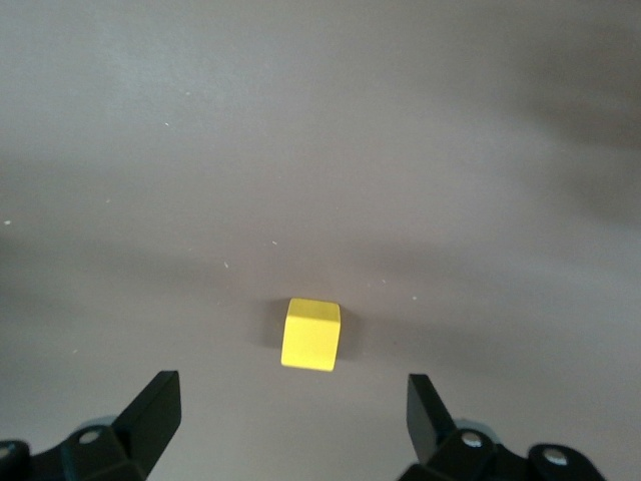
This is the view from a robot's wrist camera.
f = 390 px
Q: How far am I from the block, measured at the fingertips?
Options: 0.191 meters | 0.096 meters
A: 0.191 meters
